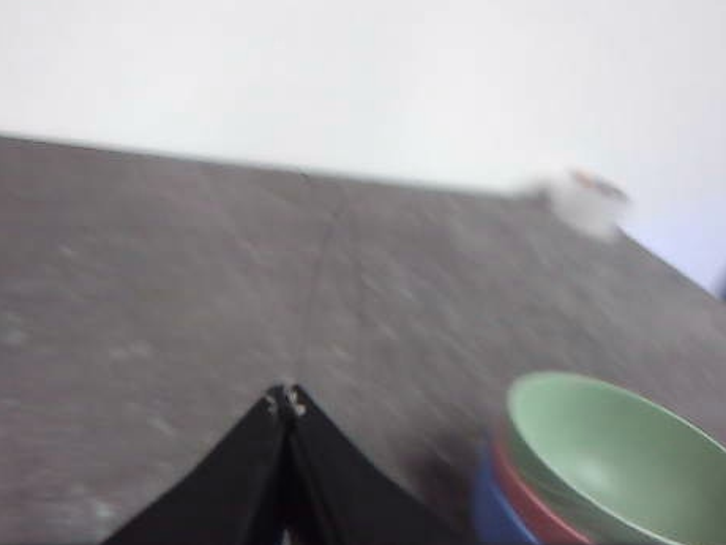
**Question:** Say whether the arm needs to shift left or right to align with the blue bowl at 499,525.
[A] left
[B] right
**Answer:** [B] right

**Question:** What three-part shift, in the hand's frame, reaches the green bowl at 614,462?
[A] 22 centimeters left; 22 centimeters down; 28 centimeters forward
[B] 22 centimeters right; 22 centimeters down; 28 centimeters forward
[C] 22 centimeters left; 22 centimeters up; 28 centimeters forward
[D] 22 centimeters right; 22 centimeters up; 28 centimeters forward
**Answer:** [B] 22 centimeters right; 22 centimeters down; 28 centimeters forward

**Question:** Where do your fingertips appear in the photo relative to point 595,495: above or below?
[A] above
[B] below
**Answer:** [A] above

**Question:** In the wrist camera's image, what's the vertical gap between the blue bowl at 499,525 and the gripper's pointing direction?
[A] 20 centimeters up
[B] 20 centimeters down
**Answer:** [B] 20 centimeters down

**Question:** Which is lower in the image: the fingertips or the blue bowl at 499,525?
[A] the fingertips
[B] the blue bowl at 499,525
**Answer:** [B] the blue bowl at 499,525

